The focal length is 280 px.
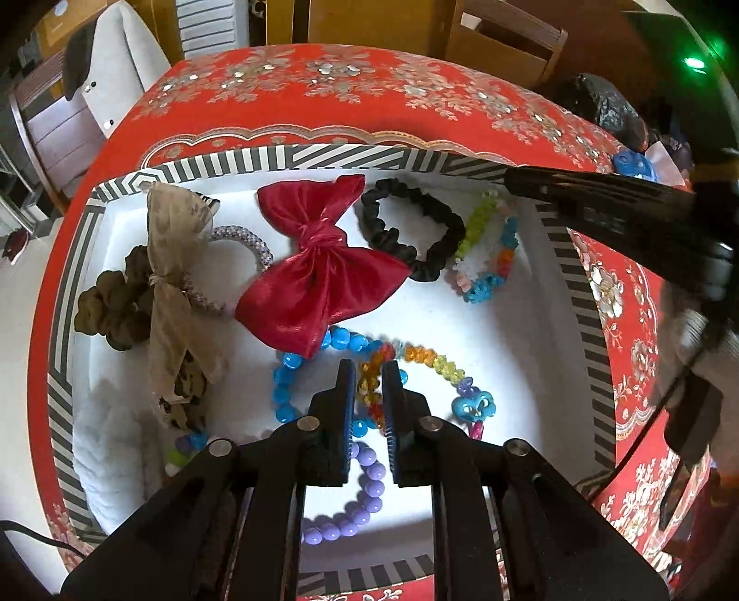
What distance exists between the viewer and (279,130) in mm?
199

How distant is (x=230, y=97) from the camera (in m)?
0.212

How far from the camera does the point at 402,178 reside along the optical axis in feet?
0.586

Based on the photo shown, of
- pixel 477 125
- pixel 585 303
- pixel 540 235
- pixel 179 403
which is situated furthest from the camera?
pixel 477 125

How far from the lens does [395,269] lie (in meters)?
0.135

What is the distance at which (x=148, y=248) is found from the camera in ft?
0.362

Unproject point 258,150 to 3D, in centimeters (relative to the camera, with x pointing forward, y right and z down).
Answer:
(14.1, -6.3, -8.8)

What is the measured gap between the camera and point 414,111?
237 millimetres

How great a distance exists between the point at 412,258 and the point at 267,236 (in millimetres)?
87

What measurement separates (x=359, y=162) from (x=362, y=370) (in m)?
0.123

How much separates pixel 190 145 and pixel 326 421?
0.792ft

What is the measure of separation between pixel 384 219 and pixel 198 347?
131mm

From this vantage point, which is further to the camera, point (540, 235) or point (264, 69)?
point (264, 69)

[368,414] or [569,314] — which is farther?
[569,314]

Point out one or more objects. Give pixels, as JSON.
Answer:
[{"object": "amber bracelet", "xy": [370, 389]}]

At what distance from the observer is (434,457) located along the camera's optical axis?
0.216 feet

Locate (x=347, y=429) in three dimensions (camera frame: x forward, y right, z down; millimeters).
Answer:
(76, -5, 36)

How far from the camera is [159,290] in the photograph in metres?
0.107
